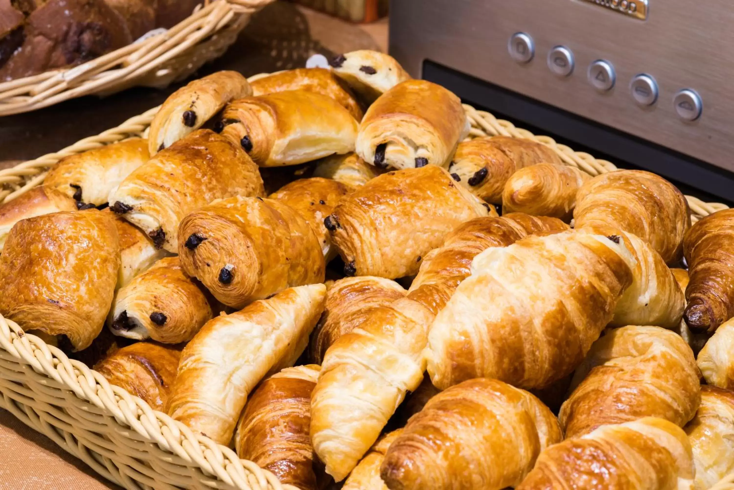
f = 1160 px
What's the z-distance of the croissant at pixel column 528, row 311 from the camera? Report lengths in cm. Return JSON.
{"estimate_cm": 57.1}
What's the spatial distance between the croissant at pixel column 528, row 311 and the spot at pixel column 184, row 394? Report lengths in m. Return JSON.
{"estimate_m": 0.190}
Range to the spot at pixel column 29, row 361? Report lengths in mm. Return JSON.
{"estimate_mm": 635}
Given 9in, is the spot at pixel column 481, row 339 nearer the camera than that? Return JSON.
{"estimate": false}
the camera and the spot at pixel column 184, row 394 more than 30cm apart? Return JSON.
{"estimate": true}
